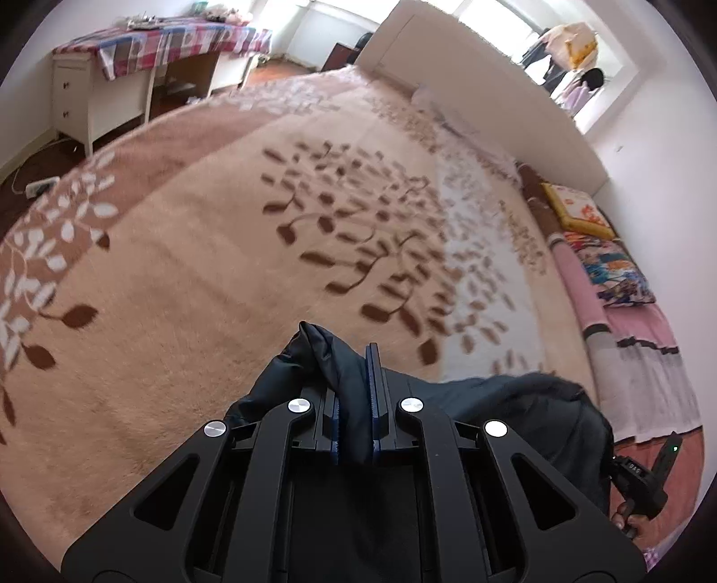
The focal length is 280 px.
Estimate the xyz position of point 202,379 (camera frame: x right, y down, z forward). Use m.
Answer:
(-0.098, 0.056, 0.149)

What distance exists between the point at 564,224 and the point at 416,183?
3.175 feet

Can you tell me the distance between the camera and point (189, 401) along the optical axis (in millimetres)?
137

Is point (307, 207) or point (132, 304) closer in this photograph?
point (132, 304)

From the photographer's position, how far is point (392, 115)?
0.718m

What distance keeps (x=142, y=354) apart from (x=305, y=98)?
1.913ft

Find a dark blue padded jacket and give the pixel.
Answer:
[507, 404]

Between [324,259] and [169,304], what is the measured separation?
14.4 cm

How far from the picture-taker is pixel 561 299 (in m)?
0.586

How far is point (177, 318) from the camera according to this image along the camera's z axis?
0.160 metres

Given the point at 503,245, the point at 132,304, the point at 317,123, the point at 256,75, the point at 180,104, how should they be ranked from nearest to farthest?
the point at 132,304 → the point at 317,123 → the point at 503,245 → the point at 180,104 → the point at 256,75

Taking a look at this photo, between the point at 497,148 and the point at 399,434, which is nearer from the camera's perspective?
the point at 399,434

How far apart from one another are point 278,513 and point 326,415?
4.0cm

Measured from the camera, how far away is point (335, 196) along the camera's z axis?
31.9 centimetres

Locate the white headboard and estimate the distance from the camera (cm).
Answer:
(471, 90), 108.8 cm

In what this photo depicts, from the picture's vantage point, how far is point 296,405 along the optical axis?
81 millimetres

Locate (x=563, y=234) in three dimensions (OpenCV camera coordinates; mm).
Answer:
(853, -234, 865)

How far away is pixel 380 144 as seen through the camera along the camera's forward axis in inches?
19.52

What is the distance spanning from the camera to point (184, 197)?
0.213m

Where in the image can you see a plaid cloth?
(135, 58)
